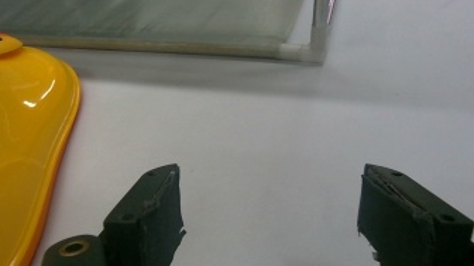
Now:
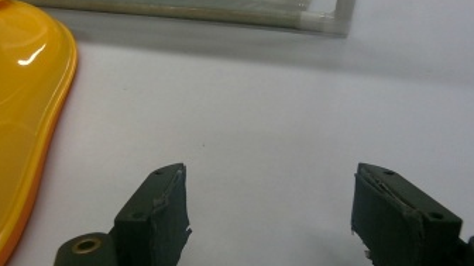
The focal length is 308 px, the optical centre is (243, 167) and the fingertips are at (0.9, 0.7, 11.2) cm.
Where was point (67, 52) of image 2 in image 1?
[71, 90]
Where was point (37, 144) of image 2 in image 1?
[46, 176]
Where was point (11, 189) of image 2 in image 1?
[24, 216]
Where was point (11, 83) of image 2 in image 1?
[23, 121]
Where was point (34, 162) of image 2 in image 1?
[43, 192]
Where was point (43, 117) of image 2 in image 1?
[50, 151]
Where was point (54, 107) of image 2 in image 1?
[60, 141]
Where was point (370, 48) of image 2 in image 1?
[343, 75]
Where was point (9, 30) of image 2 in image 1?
[21, 75]
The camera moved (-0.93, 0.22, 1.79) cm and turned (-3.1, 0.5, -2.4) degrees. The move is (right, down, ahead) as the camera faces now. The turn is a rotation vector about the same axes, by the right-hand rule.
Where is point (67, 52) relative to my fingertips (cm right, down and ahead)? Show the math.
In image 1: (71, 90)
Lens distortion: small
Corrected for the turn = (71, 90) rotated by (3.1, -0.5, 2.4) degrees = (68, 64)
Shift in y = 64 - 52 = 12 px
Pixels from centre = 64 - 167 = -103 px
Depth = (focal length * move down - pixels from centre * move ahead) / shift = (308 * 0.22 - (-103) * 1.79) / 12 = (67.76 - (-184.37)) / 12 = 252.13 / 12 = 21.0 cm
Right of the camera: about -12.2 cm
Down from the camera: about -7.9 cm
Offset = (right, down, depth) - fingertips = (-12.2, -7.9, 21.0) - (0.9, 0.7, 11.2) = (-13.1, -8.6, 9.8) cm
Between the fingers? no
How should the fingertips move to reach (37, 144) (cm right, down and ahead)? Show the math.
In image 1: (46, 176)
Lens distortion: small
Corrected for the turn = (46, 176) rotated by (3.1, -0.5, 2.4) degrees = (42, 151)
Shift in y = 151 - 144 = 7 px, too small to triangulate
Depth by eye: about 15.5 cm
Right of the camera = (x - centre x) * depth / focal length = (37 - 243) * 15.5 / 308 = -10.4 cm
Down from the camera = (y - centre y) * depth / focal length = (144 - 167) * 15.5 / 308 = -1.2 cm
Offset = (right, down, depth) - fingertips = (-10.4, -1.2, 15.5) - (0.9, 0.7, 11.2) = (-11.3, -1.9, 4.3) cm
Between the fingers? no
